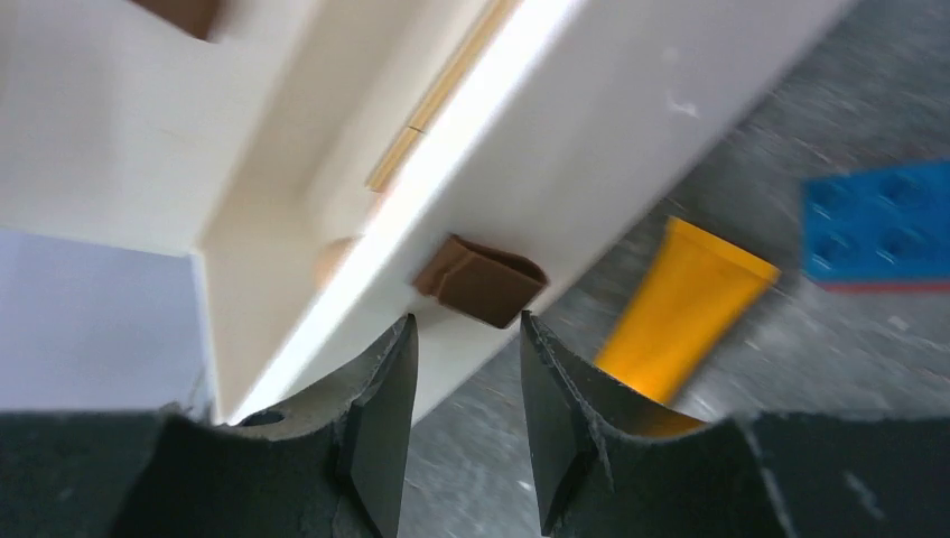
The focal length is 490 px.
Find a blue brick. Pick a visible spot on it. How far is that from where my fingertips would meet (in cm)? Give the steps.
Where the fingertips would meet: pixel (467, 325), depth ≈ 15.0 cm
Blue brick: pixel (875, 219), depth ≈ 13.9 cm
Forward = object depth - fingertip depth = 13.9 - 15.0 = -1.1 cm
Right of the fingertips ≈ 11.8 cm
Down from the fingertips ≈ -3.2 cm
Straight-line distance = √(forward² + right² + down²) = √((-1.1)² + 11.8² + (-3.2)²) = 12.3 cm
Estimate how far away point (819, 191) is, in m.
0.149
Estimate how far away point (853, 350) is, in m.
0.168
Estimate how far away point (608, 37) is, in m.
0.118
